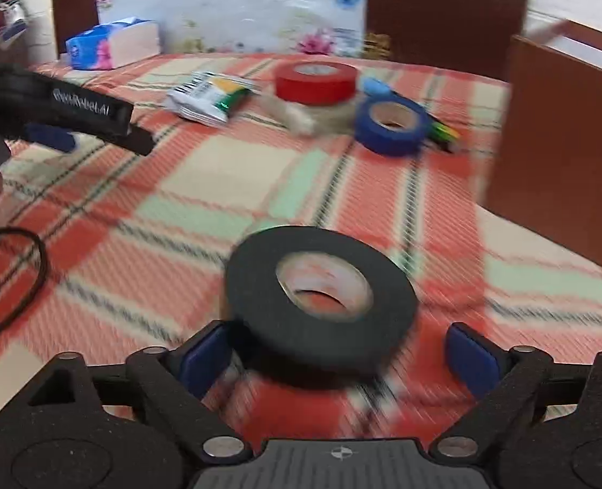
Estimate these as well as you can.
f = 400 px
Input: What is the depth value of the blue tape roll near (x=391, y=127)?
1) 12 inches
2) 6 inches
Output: 1
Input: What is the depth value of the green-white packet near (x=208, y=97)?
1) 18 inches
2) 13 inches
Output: 2
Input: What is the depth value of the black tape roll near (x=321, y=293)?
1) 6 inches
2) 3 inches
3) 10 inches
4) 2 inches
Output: 1
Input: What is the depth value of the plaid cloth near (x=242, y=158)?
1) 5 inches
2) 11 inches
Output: 2
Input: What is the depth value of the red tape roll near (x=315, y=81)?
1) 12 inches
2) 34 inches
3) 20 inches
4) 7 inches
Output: 1
